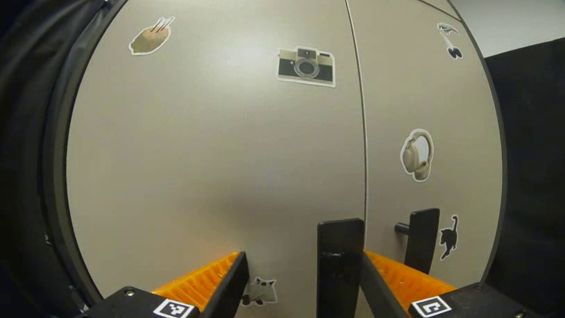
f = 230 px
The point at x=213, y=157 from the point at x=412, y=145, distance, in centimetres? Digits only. 15.8
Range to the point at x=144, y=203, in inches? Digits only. 5.3
